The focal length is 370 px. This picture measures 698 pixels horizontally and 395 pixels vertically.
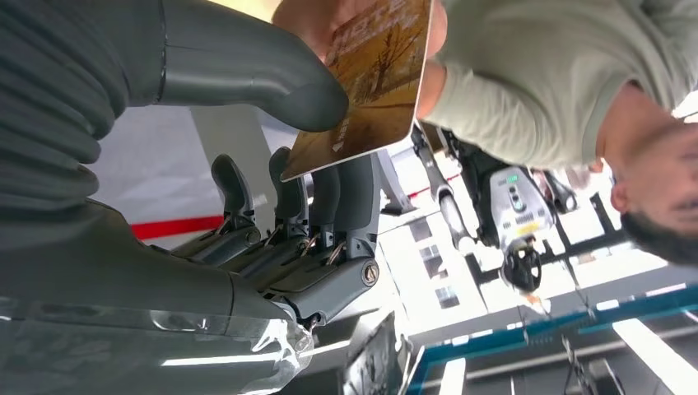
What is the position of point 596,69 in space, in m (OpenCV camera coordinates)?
(0.369, -0.190, 0.546)

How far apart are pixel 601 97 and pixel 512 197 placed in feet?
3.156

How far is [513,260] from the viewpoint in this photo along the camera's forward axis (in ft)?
4.875

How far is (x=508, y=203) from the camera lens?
1466 mm

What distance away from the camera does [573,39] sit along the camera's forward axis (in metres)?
0.543

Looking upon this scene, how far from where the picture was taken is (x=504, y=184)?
1.457 metres

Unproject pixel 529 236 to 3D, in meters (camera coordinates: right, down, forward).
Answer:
(0.730, 0.163, 1.485)

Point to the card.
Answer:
[370,82]

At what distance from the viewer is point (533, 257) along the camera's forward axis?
1490 millimetres

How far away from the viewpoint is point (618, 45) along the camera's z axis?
0.534 m

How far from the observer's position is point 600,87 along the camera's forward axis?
553 millimetres

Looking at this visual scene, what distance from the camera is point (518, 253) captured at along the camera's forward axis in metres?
1.486

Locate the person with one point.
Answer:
(527, 74)
